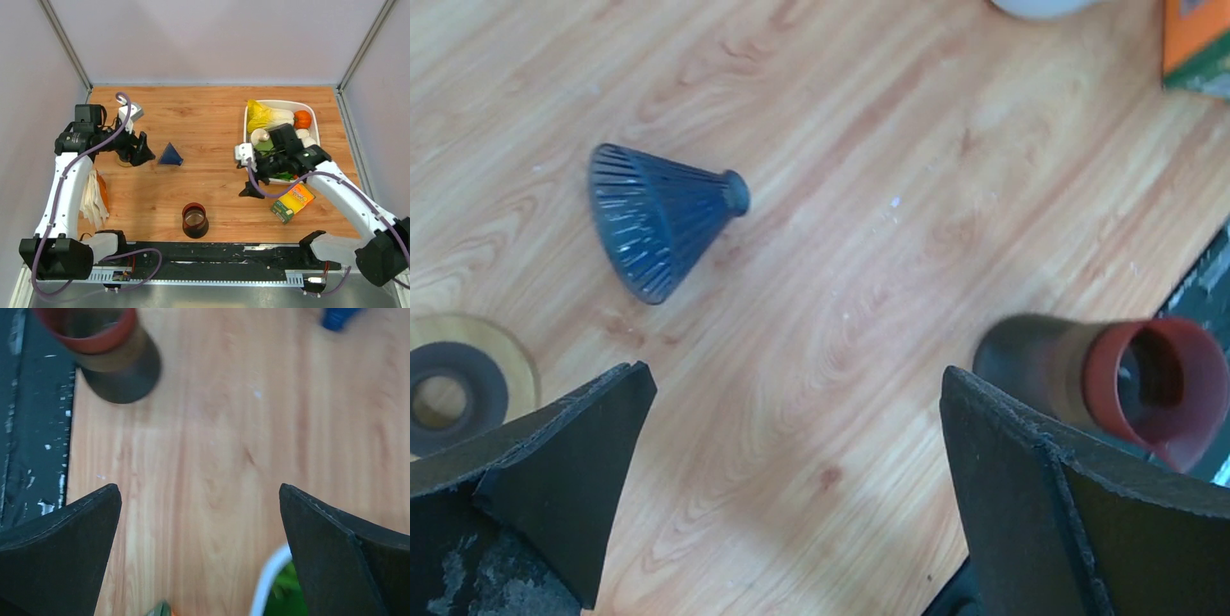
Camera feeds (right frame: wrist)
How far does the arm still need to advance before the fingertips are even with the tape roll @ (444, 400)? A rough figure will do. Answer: In the pointing direction, the distance still to close between the jaws and the tape roll @ (444, 400) is 9 cm.
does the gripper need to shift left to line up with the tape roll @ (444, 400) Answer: Yes
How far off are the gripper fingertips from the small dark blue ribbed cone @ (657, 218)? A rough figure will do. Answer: The distance separating the small dark blue ribbed cone @ (657, 218) from the fingertips is 17 cm.
